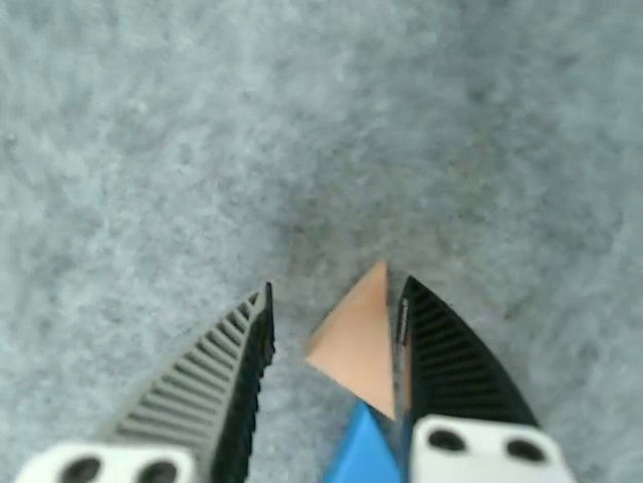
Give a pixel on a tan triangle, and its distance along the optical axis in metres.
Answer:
(357, 341), 0.132 metres

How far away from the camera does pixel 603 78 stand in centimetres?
12.7

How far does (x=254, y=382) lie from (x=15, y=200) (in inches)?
3.29

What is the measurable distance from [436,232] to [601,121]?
0.182 feet

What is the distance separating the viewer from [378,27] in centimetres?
12.5

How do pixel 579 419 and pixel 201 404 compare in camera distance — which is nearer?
pixel 201 404

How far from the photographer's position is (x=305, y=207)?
129mm

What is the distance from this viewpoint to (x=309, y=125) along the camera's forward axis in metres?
0.127

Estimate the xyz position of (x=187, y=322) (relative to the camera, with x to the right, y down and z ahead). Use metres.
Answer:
(-0.037, 0.024, 0.134)

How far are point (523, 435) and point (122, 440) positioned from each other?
0.066 m

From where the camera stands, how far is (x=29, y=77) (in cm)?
12.5

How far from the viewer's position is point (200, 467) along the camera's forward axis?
7.2 centimetres

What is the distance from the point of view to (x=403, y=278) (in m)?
0.135

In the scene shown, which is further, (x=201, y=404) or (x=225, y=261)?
(x=225, y=261)

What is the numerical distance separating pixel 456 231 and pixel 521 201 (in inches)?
0.83

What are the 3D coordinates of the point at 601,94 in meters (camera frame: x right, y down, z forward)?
(0.080, -0.040, 0.128)

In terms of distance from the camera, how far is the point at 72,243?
12.8 cm

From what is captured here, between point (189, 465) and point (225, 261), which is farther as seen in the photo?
point (225, 261)
